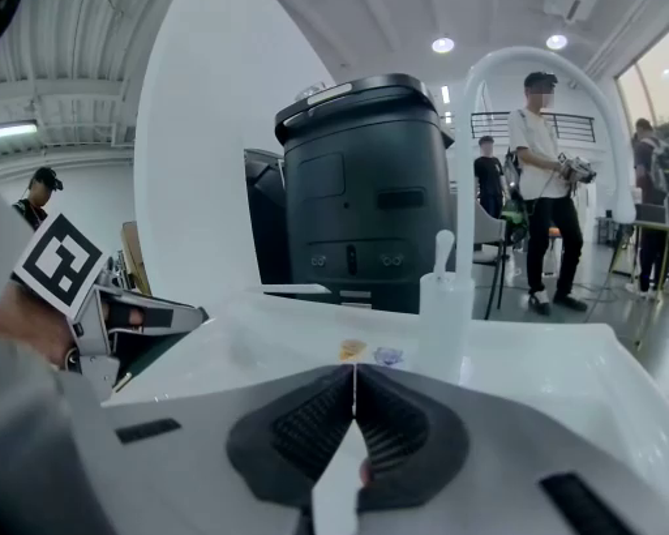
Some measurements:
Input: Which one is deeper in the image, the surface at (x=354, y=136) or the pale bottle near (x=441, y=289)? Format: JSON
Output: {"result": "surface at (x=354, y=136)"}
Input: Which one is deeper in the image, the surface at (x=511, y=304) or the surface at (x=176, y=316)? Format: JSON
Output: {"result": "surface at (x=511, y=304)"}
Input: Which one is deeper in the image, the surface at (x=523, y=264) or the surface at (x=194, y=225)? Format: JSON
Output: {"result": "surface at (x=523, y=264)"}
Input: Which one is deeper in the image, the surface at (x=347, y=270) or the surface at (x=464, y=116)? Format: JSON
Output: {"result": "surface at (x=347, y=270)"}
Input: I'm wondering how far the surface at (x=511, y=304) is from the pale bottle near (x=441, y=289). (Unit: metres) Format: JSON
Output: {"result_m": 1.609}
Input: Measure the surface at (x=523, y=264) to the surface at (x=347, y=270), straight line. (Unit: metres) Format: JSON
Output: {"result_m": 2.732}
